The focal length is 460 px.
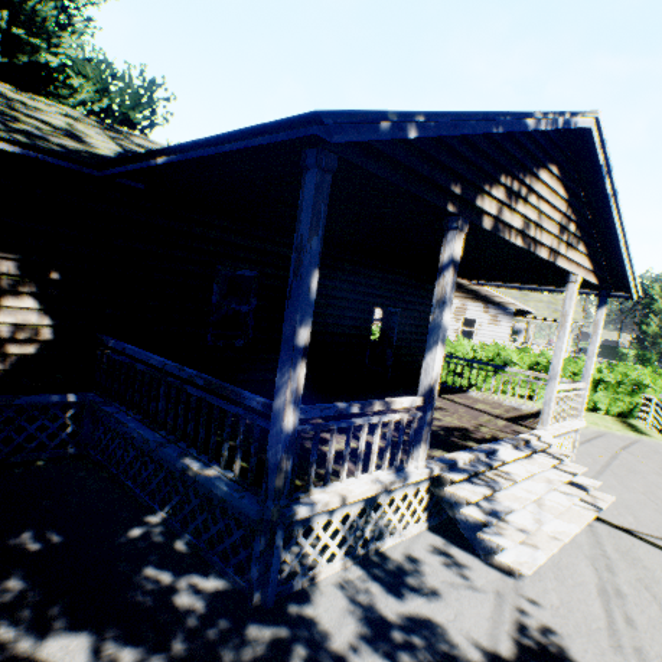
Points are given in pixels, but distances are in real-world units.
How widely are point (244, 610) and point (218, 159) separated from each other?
4462 mm

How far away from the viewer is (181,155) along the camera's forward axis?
4954mm

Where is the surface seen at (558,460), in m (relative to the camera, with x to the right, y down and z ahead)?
(4.45, 2.52, 8.56)

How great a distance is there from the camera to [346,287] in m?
11.9

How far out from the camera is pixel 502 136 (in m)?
6.44

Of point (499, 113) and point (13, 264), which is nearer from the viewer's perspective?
point (499, 113)

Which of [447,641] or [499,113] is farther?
[499,113]

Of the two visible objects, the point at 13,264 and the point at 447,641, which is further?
the point at 13,264

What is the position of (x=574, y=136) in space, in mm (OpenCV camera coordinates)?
(4158, -3294, 7798)

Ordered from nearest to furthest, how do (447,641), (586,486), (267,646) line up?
(267,646)
(447,641)
(586,486)

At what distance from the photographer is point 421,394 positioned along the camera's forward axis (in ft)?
20.4

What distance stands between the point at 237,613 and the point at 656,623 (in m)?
4.85

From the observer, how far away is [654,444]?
14866 millimetres

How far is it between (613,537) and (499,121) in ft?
22.1

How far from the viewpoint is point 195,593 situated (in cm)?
471

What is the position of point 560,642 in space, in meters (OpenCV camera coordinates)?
(2.42, 3.28, 4.51)

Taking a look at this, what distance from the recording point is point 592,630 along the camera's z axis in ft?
15.6

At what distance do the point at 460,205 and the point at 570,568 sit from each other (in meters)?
5.20

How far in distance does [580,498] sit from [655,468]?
217 inches

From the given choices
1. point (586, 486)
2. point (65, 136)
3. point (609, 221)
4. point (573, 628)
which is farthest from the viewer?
point (609, 221)

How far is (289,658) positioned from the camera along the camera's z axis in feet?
13.0

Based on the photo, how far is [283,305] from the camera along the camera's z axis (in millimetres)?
10575

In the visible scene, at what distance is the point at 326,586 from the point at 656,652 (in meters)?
3.61
